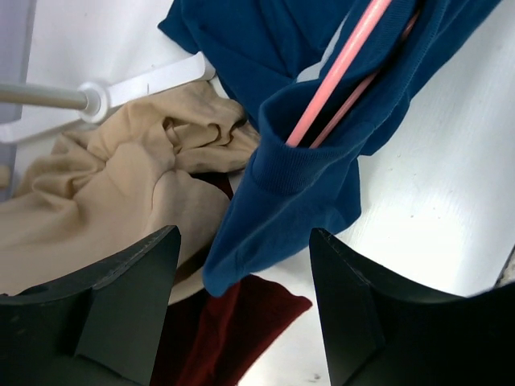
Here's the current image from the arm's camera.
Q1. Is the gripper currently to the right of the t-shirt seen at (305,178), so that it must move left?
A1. no

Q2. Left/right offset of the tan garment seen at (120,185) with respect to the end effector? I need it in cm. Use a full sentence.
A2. To be in line with the tan garment seen at (120,185), the fingertips should slide 16.0 cm to the left.

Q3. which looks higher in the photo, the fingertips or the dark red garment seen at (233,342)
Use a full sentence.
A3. In the photo, the fingertips appear higher than the dark red garment seen at (233,342).

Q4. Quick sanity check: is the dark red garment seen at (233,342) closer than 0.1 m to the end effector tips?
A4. no

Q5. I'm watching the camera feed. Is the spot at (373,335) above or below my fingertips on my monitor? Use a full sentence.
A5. The spot at (373,335) appears below the fingertips in the picture.

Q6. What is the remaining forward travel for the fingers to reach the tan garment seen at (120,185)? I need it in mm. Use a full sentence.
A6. To be level with the tan garment seen at (120,185), the gripper must still advance 173 mm.

